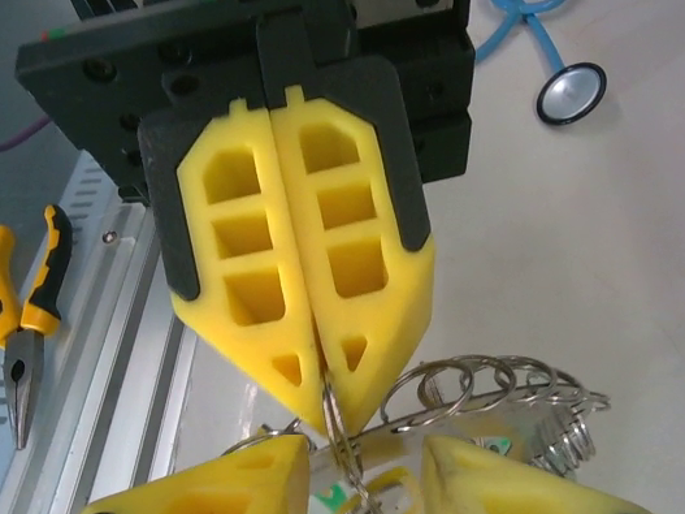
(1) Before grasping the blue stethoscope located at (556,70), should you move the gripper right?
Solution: yes
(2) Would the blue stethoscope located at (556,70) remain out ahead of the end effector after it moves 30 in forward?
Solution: no
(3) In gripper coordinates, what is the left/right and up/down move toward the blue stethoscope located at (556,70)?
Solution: 5.4 in right, 1.6 in up
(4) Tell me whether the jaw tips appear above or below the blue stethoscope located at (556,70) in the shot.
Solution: below
